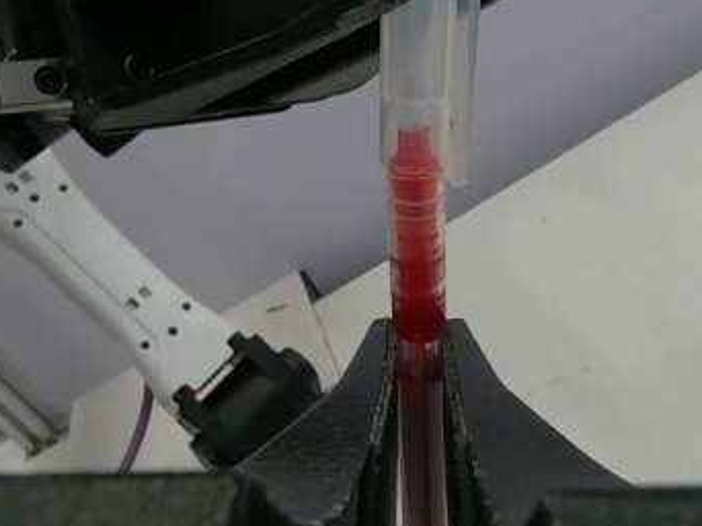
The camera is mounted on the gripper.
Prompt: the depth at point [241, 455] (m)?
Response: Looks like 0.514 metres.

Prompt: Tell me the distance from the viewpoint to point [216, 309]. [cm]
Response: Estimated at 84.8 centimetres.

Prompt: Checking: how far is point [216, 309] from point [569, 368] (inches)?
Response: Around 15.6 inches.

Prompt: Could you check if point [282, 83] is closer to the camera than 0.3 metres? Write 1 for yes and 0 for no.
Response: 1

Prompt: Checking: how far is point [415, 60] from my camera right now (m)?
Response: That's 0.118 metres.

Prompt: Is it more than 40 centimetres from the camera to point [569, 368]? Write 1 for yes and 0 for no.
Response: 1

